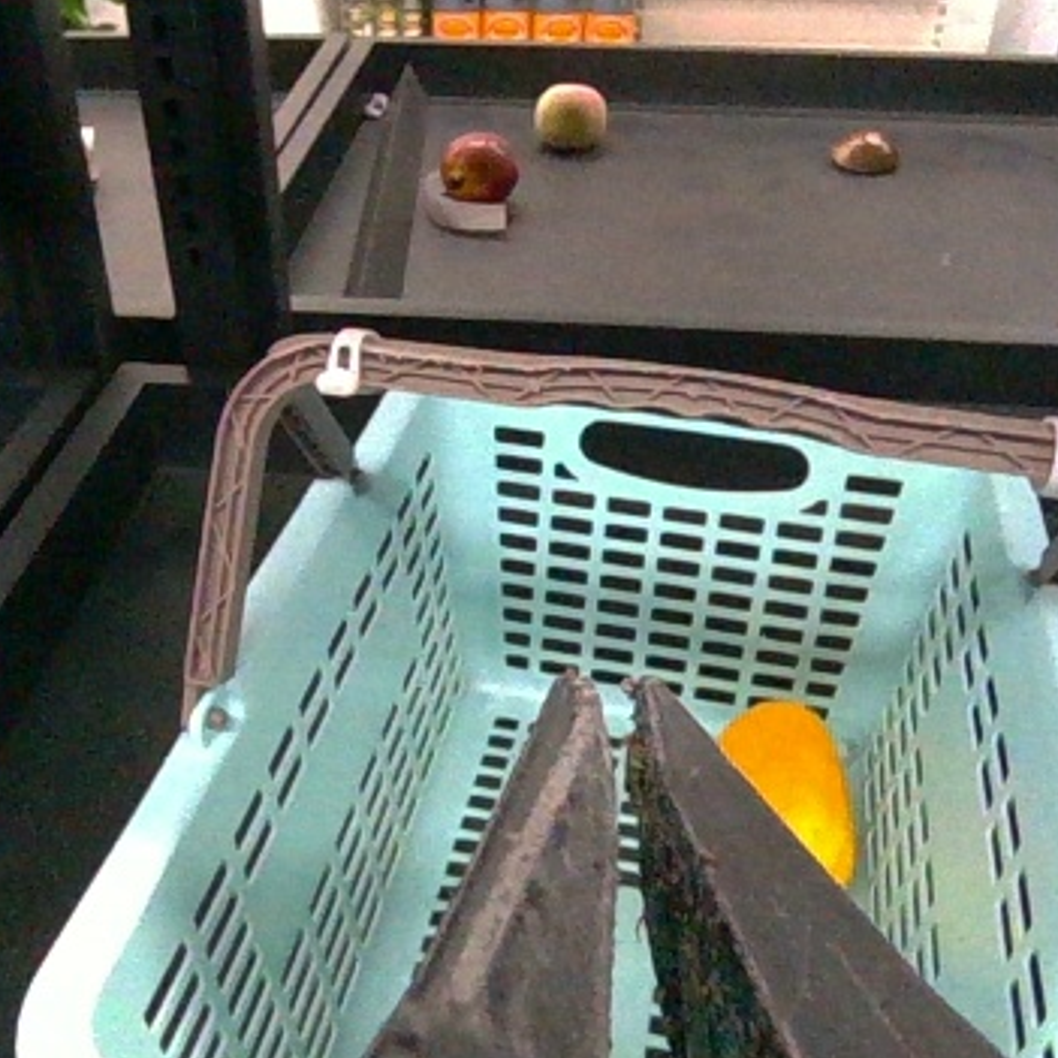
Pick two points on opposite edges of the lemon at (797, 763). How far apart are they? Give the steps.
True span ~ 7.3 cm
Endpoints: (751, 708), (857, 835)
Apparent span = sqrt((857 - 751)**2 + (835 - 708)**2) = 165 px
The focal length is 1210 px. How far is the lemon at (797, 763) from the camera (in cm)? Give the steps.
Distance = focal length * true span / apparent span = 1210 * 7.3 / 165 = 53.5 cm
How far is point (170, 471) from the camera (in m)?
0.851
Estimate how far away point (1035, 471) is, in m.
0.323
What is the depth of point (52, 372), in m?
0.840
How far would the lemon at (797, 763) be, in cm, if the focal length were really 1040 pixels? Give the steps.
Distance = focal length * true span / apparent span = 1040 * 7.3 / 165 = 46.0 cm
